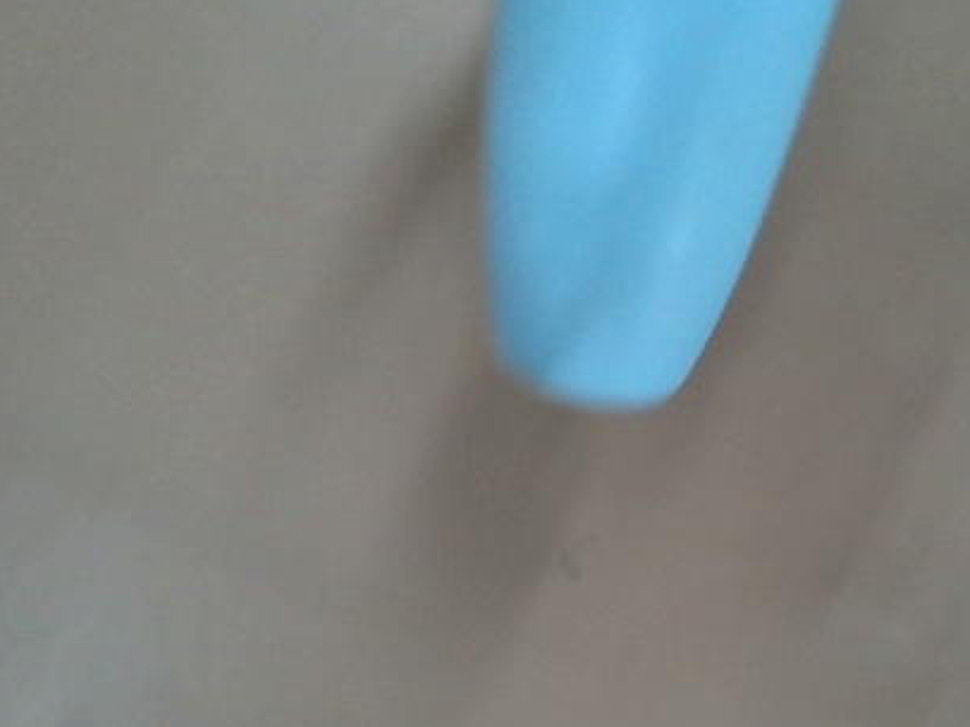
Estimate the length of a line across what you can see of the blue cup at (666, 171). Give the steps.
Physical size ≈ 6.8 cm
Opposite edges: (486, 126), (769, 197)
Apparent size = √((769 − 486)² + (197 − 126)²) = 292 px
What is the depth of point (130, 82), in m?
0.483
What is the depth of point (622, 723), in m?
0.590
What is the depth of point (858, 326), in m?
0.595
